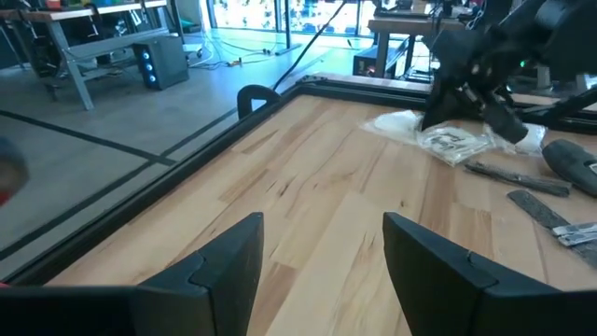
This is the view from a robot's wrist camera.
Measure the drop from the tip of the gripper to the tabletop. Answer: The drop is 7.1 in.
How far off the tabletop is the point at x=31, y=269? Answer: Its height is 0.7 in.
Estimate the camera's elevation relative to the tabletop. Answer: It's 10.1 in up.
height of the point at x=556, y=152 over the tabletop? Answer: It's 1.3 in up.
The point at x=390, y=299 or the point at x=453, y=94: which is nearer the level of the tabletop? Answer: The point at x=390, y=299 is lower.
